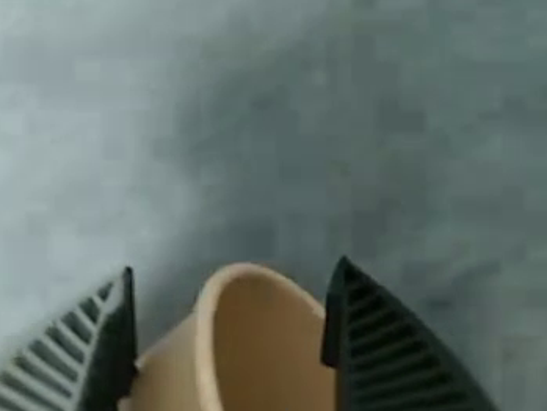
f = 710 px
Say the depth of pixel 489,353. about 15.1 cm
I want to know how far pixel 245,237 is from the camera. about 15.4 cm
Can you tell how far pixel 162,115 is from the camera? about 15.4 cm
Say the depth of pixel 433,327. about 15.2 cm
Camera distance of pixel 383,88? about 14.7 cm
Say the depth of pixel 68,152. about 15.8 cm
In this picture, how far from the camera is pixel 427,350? about 10.8 cm
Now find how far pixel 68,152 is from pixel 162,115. about 2.4 cm
